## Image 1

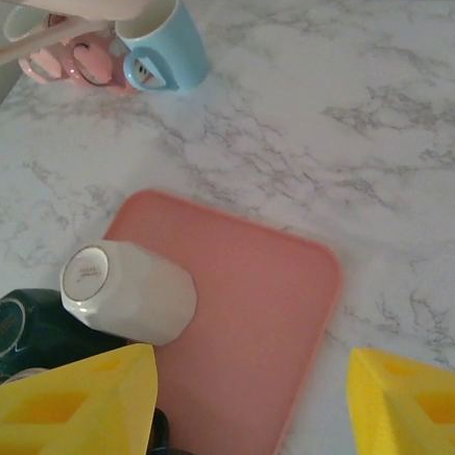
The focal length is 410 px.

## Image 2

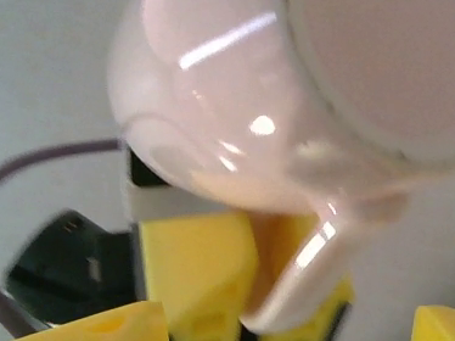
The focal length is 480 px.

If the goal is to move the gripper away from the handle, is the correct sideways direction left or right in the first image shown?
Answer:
Right.
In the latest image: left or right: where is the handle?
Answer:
Right.
